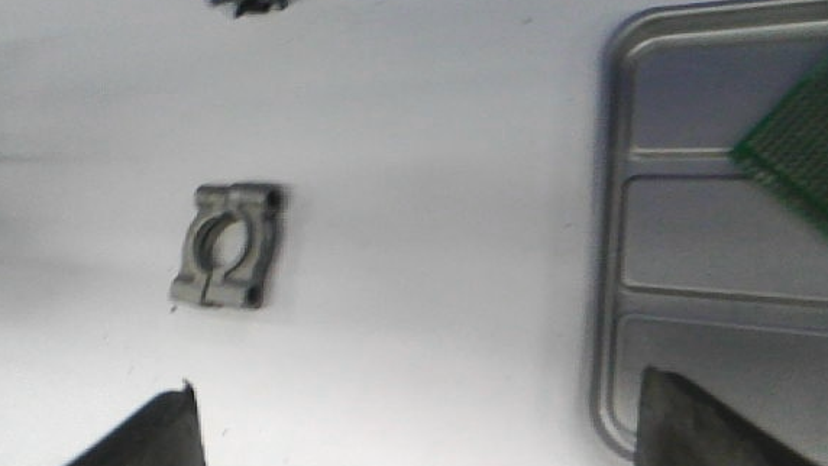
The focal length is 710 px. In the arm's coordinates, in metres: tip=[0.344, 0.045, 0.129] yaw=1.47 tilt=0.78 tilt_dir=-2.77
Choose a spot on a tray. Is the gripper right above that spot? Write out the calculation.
Tray: pixel (723, 291)
Spot straight below the gripper: (587, 449)
Gap right in the image ~ 0.046 m
Gap up in the image ~ 0.044 m
Image right, in the arm's axes = (cos(yaw), sin(yaw)) = (cos(1.47), sin(1.47)) = (0.101, 0.995)
Image up, in the arm's axes = (-sin(yaw), cos(yaw)) = (-0.995, 0.101)
Move = gap right * image right + gap up * image up = 0.046 * (0.101, 0.995) + 0.044 * (-0.995, 0.101) = (-0.039, 0.050) m
Target = tip + move = (0.344, 0.045) + (-0.039, 0.050) = (0.305, 0.095) m
Length of the move = sqrt((-0.039)**2 + 0.050**2) = 0.063 m
Lined up (within 0.02 m)? 0.063 >= 0.02, so no
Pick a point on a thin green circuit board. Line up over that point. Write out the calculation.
Thin green circuit board: pixel (809, 151)
Spot straight below the gripper: (587, 449)
Gap right in the image ~ 0.074 m
Gap up in the image ~ 0.081 m
Image right, in the arm's axes = (cos(yaw), sin(yaw)) = (cos(1.47), sin(1.47)) = (0.101, 0.995)
Image up, in the arm's axes = (-sin(yaw), cos(yaw)) = (-0.995, 0.101)
Move = gap right * image right + gap up * image up = 0.074 * (0.101, 0.995) + 0.081 * (-0.995, 0.101) = (-0.073, 0.082) m
Target = tip + move = (0.344, 0.045) + (-0.073, 0.082) = (0.271, 0.127) m
Length of the move = sqrt((-0.073)**2 + 0.082**2) = 0.110 m
Lined up already (within 0.02 m)? 0.110 >= 0.02, so no
